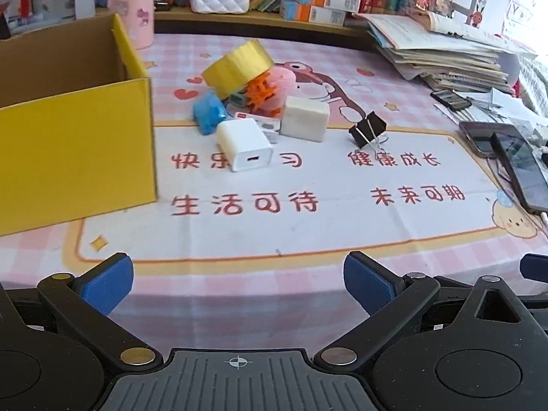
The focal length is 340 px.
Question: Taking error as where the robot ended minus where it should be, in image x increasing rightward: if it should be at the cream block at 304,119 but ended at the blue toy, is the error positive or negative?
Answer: negative

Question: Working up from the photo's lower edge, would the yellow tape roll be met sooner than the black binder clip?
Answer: no

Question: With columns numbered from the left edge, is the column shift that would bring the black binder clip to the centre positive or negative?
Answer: negative

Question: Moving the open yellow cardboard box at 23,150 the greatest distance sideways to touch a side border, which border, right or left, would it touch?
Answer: right

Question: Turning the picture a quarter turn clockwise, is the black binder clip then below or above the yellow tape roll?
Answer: below

